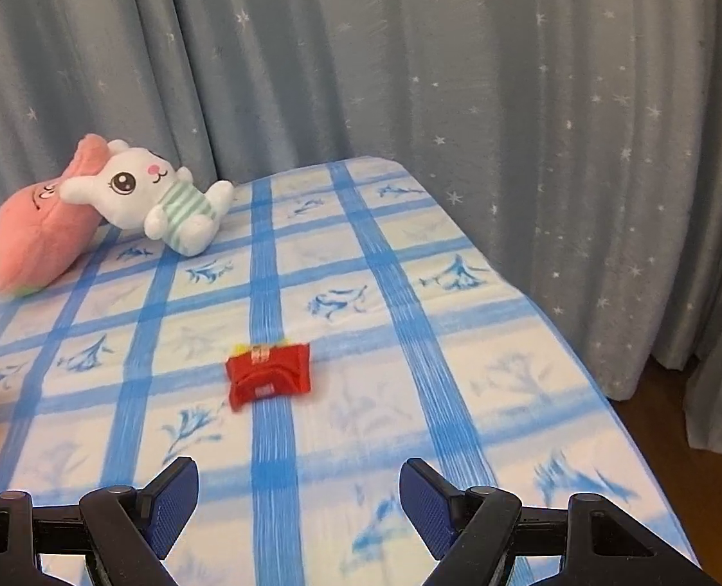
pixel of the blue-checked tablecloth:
(365, 319)
